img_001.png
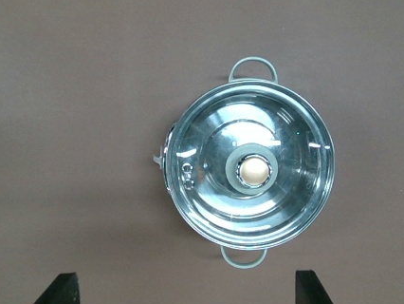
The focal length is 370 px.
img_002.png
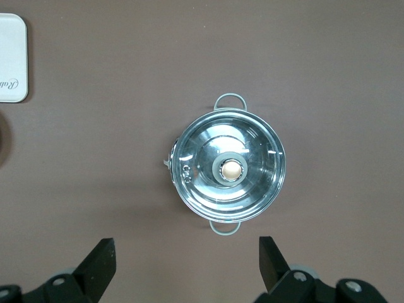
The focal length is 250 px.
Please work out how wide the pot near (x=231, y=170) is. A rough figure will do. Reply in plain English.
I'd say 25 centimetres.
